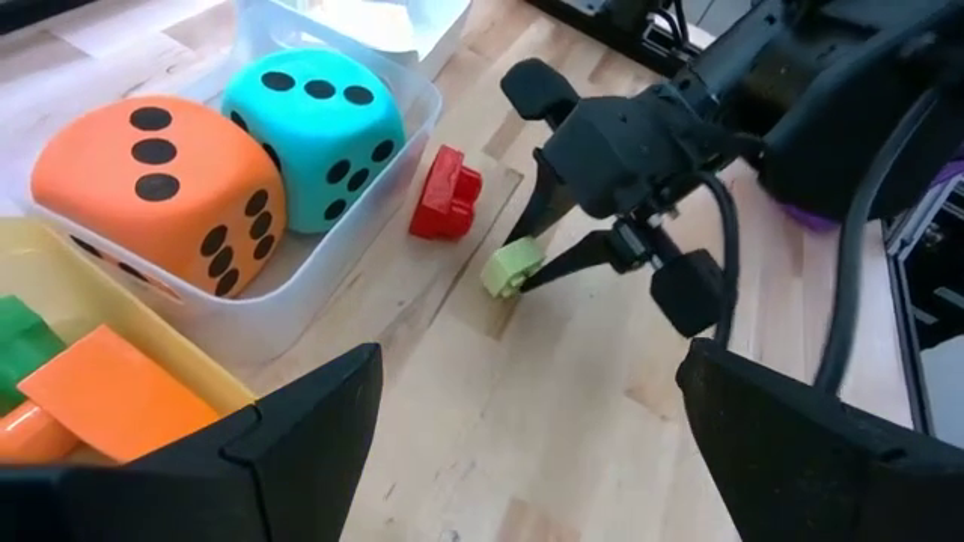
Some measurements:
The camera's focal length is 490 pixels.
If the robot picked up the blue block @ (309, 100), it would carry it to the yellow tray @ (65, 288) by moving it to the left in the frame.
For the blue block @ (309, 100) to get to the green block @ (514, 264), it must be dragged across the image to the right.
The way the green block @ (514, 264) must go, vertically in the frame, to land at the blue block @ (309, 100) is up.
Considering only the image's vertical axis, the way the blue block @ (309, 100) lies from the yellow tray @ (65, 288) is up.
